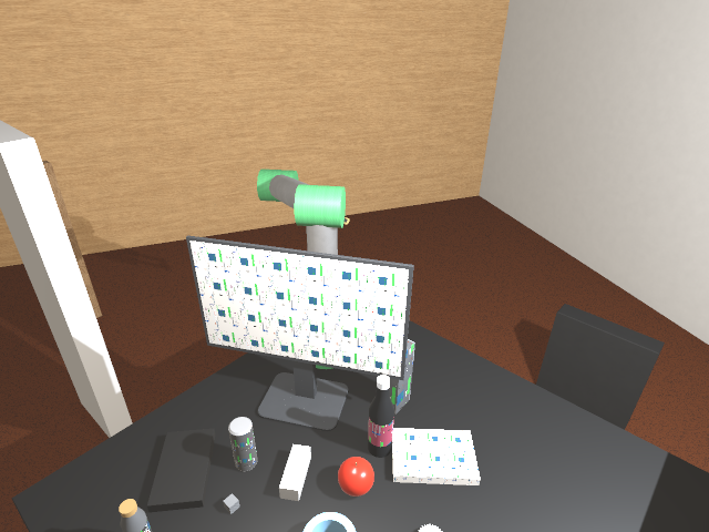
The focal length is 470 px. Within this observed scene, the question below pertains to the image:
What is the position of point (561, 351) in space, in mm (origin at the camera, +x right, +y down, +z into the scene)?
(1076, 447, 2439)

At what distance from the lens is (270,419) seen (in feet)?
4.06

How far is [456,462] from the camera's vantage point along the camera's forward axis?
1.11 metres

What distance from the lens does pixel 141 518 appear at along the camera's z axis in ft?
2.96

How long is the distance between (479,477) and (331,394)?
0.44 metres

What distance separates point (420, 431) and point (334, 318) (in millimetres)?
370

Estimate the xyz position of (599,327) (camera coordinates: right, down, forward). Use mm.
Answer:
(1184, 297, 2261)

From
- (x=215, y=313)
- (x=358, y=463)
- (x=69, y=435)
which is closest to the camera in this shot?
(x=358, y=463)

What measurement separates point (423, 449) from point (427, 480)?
75 mm

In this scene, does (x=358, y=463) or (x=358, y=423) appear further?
(x=358, y=423)

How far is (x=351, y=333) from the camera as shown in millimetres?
1127

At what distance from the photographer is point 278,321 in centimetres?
116.5

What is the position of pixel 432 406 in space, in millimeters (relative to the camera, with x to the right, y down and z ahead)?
(215, 385, 1287)

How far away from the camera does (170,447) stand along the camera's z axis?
3.727 feet

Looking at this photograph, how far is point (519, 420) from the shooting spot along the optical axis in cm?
124.8

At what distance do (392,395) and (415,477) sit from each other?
0.22 meters

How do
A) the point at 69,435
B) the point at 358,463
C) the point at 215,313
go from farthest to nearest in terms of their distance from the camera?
the point at 69,435
the point at 215,313
the point at 358,463

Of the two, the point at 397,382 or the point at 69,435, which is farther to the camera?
the point at 69,435

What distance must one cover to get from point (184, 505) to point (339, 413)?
42.2cm

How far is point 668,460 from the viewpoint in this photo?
1.15 meters

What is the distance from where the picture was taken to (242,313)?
1.18 metres

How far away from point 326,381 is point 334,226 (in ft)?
1.54
